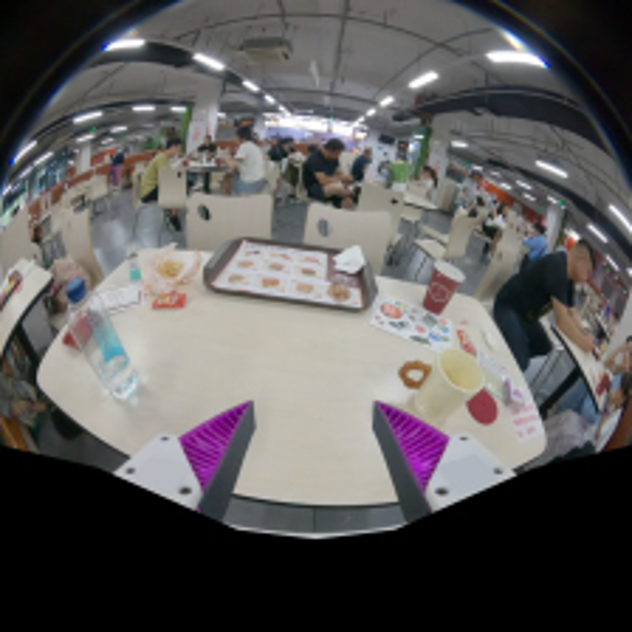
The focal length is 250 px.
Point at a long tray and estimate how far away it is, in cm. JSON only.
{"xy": [289, 275], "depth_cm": 61.9}
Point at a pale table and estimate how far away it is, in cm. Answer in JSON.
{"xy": [283, 368], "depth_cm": 40.6}
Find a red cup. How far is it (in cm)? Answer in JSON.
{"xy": [441, 289], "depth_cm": 56.2}
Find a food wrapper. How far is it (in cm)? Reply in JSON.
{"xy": [170, 275], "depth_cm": 49.3}
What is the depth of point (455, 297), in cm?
70.7
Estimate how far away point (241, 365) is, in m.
0.395
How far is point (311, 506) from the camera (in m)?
0.246
